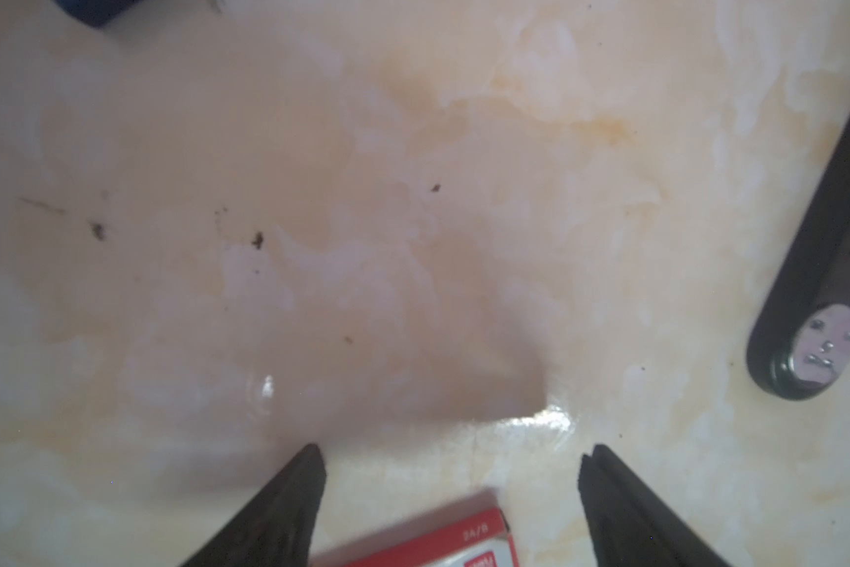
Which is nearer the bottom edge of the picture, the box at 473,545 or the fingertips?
The box at 473,545.
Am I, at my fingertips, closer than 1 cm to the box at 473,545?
No.
